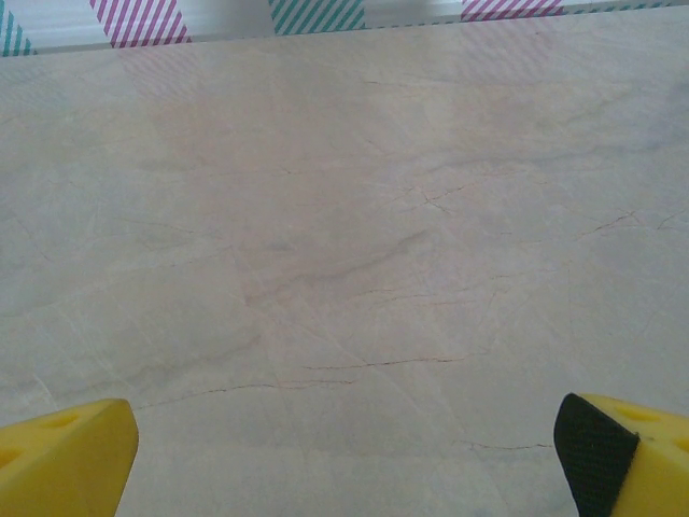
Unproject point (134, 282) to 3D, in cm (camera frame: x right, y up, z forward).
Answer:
(-10.4, -1.2, 21.3)

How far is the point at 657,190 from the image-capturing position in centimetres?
21.3

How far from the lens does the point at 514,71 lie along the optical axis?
299 millimetres

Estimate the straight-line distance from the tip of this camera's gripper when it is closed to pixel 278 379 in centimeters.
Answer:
8.4

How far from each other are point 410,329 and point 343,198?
89 mm

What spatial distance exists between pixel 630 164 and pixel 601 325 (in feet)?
0.359

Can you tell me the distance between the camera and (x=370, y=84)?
0.309 m

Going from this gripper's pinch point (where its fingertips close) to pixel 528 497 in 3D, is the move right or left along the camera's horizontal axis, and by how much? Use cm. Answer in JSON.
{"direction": "right", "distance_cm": 6.0}

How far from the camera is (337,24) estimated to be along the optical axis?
39.4 cm

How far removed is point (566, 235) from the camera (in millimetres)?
201

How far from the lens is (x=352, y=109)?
0.955 feet

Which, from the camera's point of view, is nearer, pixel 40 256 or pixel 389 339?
pixel 389 339

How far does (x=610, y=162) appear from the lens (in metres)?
0.230

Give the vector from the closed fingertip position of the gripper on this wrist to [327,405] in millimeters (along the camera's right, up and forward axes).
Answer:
(-6, -21, 70)

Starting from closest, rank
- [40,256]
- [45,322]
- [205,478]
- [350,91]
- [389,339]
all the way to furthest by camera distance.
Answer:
[205,478] → [389,339] → [45,322] → [40,256] → [350,91]

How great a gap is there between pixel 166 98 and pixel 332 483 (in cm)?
30.9

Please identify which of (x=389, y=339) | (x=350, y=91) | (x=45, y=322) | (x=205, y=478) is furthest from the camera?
(x=350, y=91)

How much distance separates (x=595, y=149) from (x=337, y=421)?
8.15 inches

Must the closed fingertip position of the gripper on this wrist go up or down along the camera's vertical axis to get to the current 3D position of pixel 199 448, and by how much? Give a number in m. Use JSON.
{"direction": "down", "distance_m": 0.036}

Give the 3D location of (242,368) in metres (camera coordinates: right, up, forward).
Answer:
(-0.040, -0.046, 0.177)

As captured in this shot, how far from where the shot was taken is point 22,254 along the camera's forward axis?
237mm

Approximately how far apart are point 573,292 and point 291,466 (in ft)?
0.447

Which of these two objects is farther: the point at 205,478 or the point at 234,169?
the point at 234,169

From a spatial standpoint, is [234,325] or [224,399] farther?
[234,325]

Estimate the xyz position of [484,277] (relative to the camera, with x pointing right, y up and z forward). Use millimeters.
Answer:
(66, -8, 192)

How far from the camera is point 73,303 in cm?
21.0

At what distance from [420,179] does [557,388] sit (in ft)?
0.423
